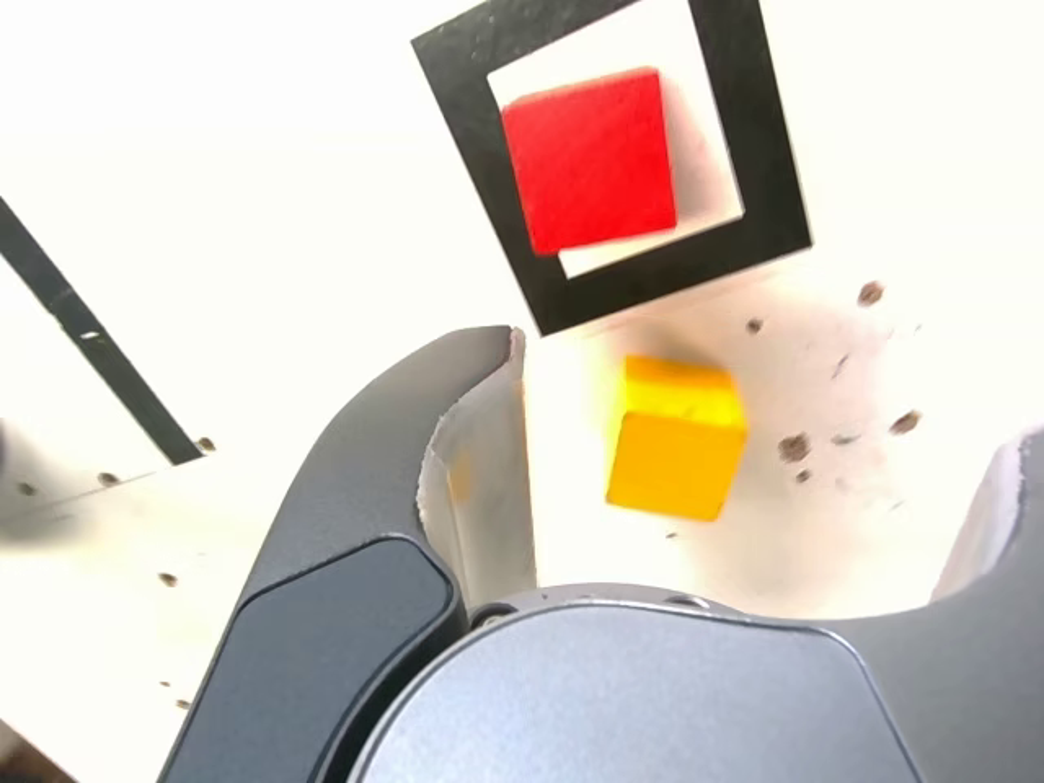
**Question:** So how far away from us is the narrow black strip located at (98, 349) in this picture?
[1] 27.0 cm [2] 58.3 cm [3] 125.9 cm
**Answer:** [1]

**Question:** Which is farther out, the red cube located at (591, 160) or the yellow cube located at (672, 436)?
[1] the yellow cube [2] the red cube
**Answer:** [1]

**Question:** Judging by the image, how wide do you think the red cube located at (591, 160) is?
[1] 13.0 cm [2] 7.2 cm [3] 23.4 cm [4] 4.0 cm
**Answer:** [4]

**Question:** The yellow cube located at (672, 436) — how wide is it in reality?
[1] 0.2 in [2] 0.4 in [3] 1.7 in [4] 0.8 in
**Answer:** [3]

